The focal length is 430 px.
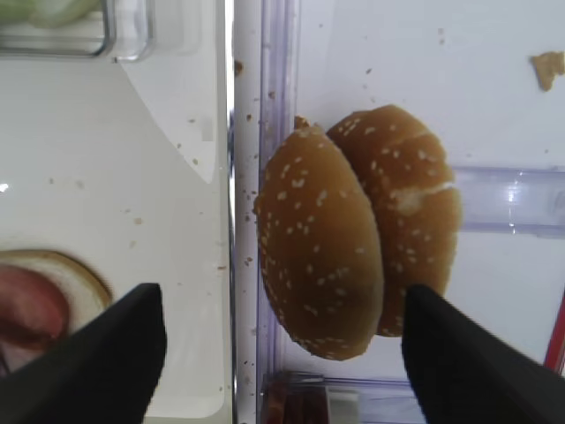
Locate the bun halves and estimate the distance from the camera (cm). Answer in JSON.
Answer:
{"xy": [361, 230], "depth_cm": 13.0}

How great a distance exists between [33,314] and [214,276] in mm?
90

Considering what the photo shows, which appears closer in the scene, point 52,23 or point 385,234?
point 385,234

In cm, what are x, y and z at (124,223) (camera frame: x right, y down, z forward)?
(-8.6, 1.3, 23.0)

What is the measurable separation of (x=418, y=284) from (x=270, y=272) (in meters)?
0.058

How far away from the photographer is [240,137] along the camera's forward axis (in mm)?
215

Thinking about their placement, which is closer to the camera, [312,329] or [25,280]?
[312,329]

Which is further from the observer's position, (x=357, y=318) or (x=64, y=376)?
(x=357, y=318)

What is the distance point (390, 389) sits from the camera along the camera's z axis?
0.861 ft

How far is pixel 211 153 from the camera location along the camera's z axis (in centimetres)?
21.7

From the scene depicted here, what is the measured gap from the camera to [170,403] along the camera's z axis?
271mm

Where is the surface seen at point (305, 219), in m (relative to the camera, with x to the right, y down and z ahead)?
(0.007, 0.007, 0.136)

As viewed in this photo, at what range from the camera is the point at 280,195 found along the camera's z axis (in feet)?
0.479

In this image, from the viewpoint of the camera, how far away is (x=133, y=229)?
231mm

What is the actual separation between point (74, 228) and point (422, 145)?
185 millimetres

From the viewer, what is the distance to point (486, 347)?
85 millimetres

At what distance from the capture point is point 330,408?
24.9cm

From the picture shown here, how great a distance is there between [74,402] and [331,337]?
8.9cm
